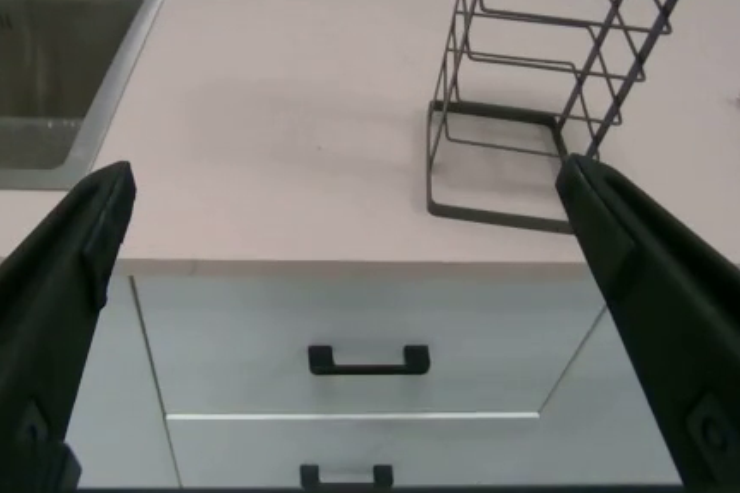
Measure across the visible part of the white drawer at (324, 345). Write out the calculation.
Actual size: about 35.6 cm
Opposite edges: (151, 345), (579, 345)
Size in pixels = 579 - 151 = 428 px
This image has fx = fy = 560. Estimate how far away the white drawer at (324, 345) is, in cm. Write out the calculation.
Distance from the camera = focal length * actual size / size in pixels = 560 * 35.6 / 428 = 46.6 cm
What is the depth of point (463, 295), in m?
0.412
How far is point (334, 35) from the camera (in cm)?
61.7
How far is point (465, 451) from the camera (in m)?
0.604
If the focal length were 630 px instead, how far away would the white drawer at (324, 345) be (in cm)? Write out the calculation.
Distance from the camera = focal length * actual size / size in pixels = 630 * 35.6 / 428 = 52.4 cm
